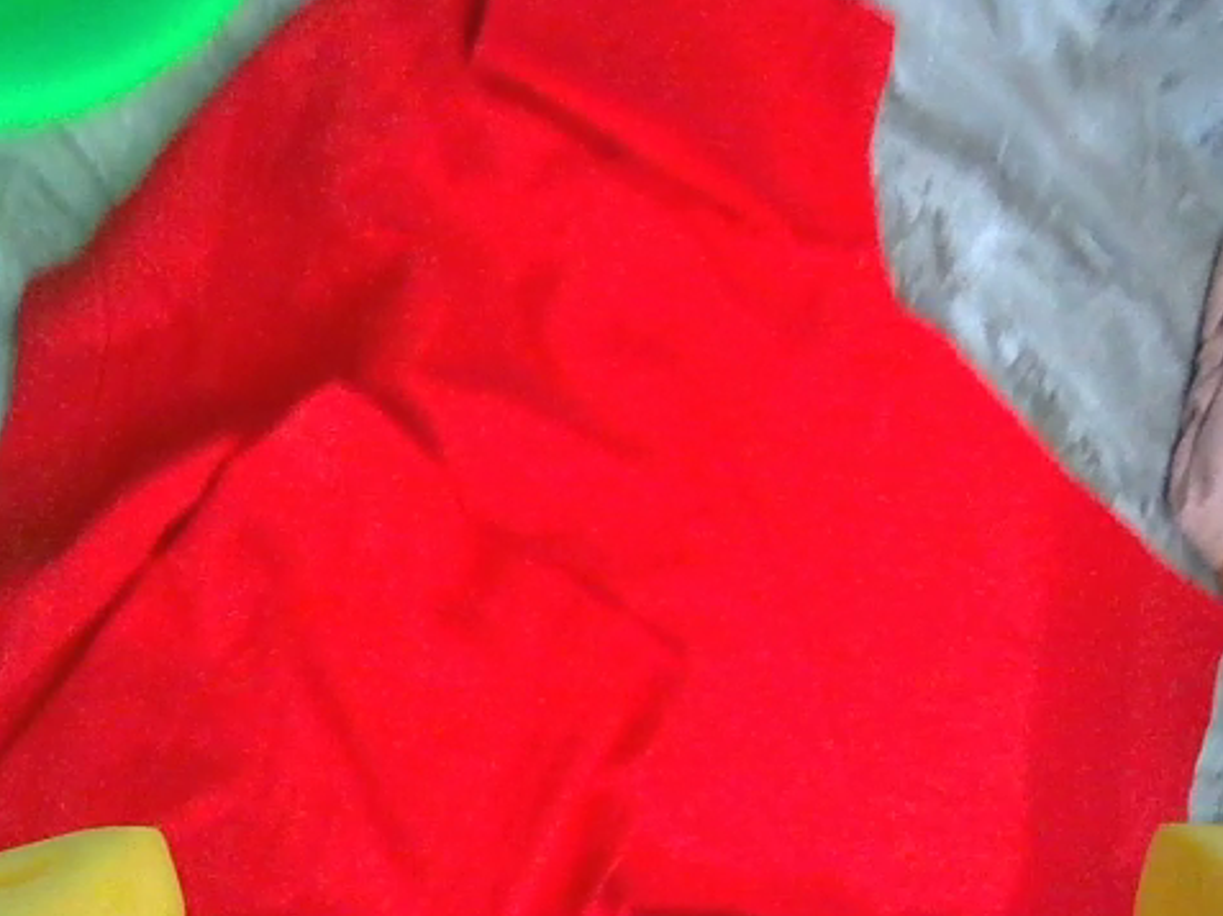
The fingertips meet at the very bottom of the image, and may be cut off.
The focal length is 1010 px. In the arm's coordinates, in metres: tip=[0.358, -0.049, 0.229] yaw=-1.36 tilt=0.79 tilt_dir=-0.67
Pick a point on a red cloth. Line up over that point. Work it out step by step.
Red cloth: at (637, 706)
Where the gripper would land: (168, 658)
Error right in the image ≈ 0.155 m
Error up in the image ≈ -0.030 m
Image right, in the arm's axes = (cos(yaw), sin(yaw)) = (cos(-1.36), sin(-1.36)) = (0.209, -0.978)
Image up, in the arm's axes = (-sin(yaw), cos(yaw)) = (0.978, 0.209)
Move = error right × image right + error up × image up = 0.155 × (0.209, -0.978) + (-0.030) × (0.978, 0.209) = (0.003, -0.158) m
Target = tip + move = (0.358, -0.049) + (0.003, -0.158) = (0.361, -0.207) m
Length of the move = √(0.003² + (-0.158)²) = 0.158 m
Already lined up (within 0.02 m)? 0.158 ≥ 0.02, so no
